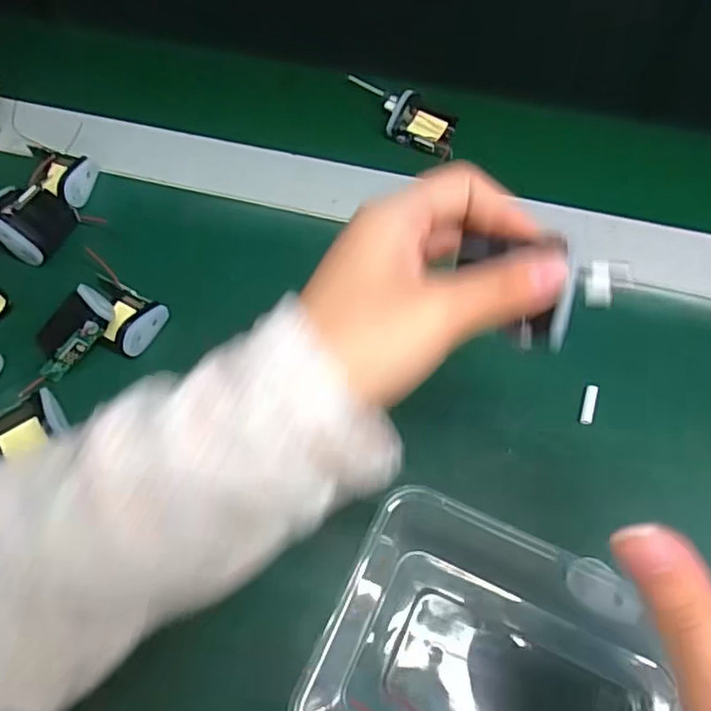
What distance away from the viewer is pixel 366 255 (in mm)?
192

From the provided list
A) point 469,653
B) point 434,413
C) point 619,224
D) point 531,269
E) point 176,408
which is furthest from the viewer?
point 619,224

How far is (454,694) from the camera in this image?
0.28 meters

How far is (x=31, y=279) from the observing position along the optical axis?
38.4cm

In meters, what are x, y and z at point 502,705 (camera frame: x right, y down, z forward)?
(0.067, 0.160, 0.277)

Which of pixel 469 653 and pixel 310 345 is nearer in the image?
pixel 310 345

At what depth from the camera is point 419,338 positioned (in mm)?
185

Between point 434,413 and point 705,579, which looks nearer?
point 705,579

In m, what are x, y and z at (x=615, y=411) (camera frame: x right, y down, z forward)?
(0.143, 0.031, 0.334)

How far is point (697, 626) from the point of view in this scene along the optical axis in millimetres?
151

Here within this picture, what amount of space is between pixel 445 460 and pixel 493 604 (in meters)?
0.08

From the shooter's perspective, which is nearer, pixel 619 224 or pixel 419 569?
pixel 419 569

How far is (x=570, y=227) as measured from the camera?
0.40 meters

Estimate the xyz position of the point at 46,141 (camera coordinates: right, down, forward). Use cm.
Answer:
(-21.2, -14.6, 41.5)

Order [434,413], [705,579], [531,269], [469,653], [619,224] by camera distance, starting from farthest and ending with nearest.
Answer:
1. [619,224]
2. [434,413]
3. [469,653]
4. [531,269]
5. [705,579]

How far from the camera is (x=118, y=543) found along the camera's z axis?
18.1cm

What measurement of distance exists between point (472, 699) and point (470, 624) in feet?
0.10

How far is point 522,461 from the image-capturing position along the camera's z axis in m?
0.33

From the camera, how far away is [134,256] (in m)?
0.42

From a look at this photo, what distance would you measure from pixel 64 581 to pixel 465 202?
17.6 cm

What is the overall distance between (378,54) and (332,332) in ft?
1.71

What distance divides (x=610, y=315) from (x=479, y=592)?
0.574 ft

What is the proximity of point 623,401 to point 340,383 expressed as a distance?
8.59 inches
